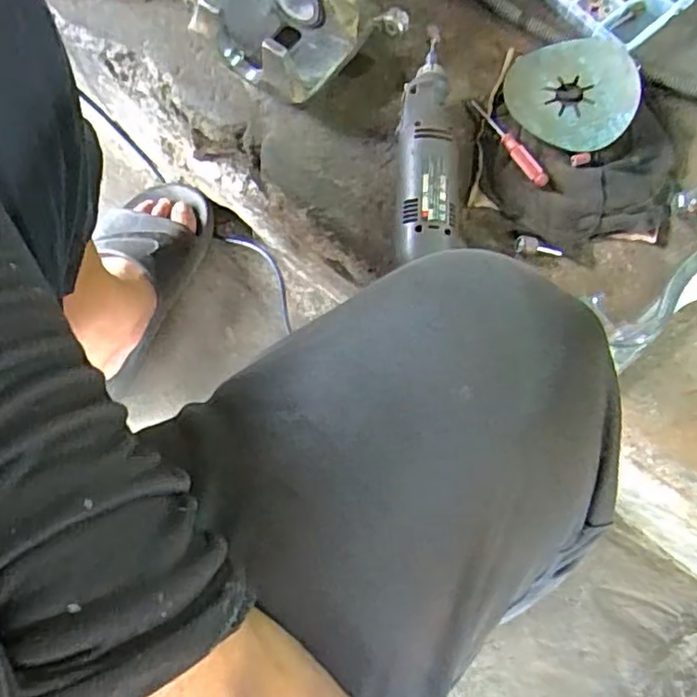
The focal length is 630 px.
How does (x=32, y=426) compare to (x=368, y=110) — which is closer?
(x=32, y=426)

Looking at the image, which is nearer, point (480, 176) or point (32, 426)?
point (32, 426)

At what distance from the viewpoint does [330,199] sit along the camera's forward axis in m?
0.523

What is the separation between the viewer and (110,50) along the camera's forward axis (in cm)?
57.6

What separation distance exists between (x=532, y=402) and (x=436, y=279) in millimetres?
65

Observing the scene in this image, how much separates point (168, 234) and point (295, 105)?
0.238m

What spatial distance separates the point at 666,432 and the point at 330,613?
0.352m

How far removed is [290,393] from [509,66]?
0.429 metres

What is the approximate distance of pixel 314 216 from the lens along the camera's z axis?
1.726 ft

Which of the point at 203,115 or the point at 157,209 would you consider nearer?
the point at 203,115

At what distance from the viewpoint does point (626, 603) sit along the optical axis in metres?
0.657

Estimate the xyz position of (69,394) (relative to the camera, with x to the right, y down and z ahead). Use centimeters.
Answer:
(-8.1, 1.3, 18.4)

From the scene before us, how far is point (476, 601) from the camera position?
0.774 feet

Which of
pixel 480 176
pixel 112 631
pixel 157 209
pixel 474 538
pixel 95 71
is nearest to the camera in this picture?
pixel 112 631

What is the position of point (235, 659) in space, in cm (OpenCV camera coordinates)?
(-3.3, 9.1, 18.5)

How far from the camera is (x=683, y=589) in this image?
26.14 inches

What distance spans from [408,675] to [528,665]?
486 mm

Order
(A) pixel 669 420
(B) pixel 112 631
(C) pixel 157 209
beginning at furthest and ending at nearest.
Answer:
(C) pixel 157 209, (A) pixel 669 420, (B) pixel 112 631

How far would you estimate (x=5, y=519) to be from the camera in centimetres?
16.4

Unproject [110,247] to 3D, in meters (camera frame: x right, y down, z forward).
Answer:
(-0.255, -0.109, 0.675)

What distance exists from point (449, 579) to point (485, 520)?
0.025m

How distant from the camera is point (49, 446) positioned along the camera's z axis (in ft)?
0.569

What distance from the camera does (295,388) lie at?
25.2 cm
